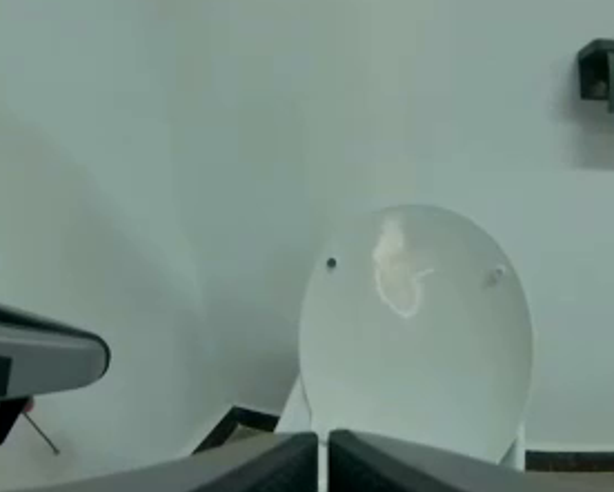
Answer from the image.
(1) From this vantage point, how far off is pixel <379, 85>? Answer in a sentence.
Solution: The camera is separated from pixel <379, 85> by 67.7 centimetres.
(2) Between pixel <519, 18> and the raised lid at <414, 335>, what's the distance? Answer in a sentence. It may not be in the frame, in which case answer 'null'.
Solution: The direct distance between pixel <519, 18> and the raised lid at <414, 335> works out to 64.7 centimetres.
